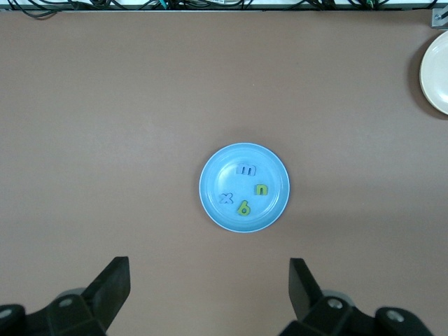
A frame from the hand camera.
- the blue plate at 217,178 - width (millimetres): 202
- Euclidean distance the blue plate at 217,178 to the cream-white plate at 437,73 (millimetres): 548
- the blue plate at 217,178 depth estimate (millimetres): 620
